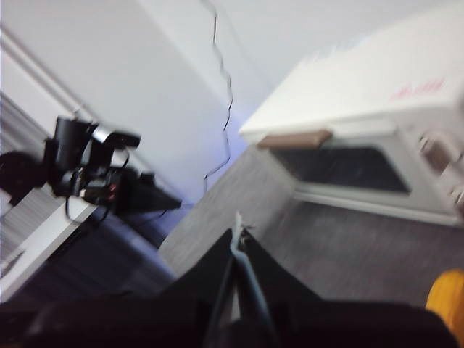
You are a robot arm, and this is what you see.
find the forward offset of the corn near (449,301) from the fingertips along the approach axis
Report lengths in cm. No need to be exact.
13 cm
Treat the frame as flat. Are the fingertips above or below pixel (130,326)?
above
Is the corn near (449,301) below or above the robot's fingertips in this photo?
below
